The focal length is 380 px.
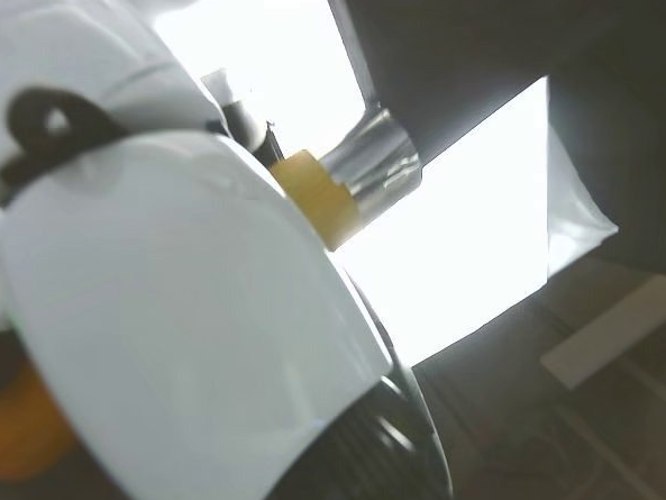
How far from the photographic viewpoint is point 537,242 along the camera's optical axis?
24.75 inches

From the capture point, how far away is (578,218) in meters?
0.61

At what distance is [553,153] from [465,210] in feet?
0.53

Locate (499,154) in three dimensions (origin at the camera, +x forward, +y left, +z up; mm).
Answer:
(508, -227, 130)

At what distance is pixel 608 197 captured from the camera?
0.59m

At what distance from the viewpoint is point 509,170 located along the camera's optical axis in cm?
52.8

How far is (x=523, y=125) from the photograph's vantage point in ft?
1.62

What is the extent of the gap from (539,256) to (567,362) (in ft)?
4.80

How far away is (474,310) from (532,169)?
0.27 metres

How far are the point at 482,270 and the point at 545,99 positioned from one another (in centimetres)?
27.2

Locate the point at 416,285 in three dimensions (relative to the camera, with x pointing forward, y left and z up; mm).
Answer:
(598, -135, -59)

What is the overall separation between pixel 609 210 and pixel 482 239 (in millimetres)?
239

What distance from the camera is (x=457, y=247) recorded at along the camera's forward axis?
0.58 m

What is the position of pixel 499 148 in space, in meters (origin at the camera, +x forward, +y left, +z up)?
(0.503, -0.225, 0.136)

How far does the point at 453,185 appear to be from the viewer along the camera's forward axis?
1.685 feet

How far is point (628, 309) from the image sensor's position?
1.69 meters

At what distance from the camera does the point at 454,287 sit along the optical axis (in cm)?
62.7
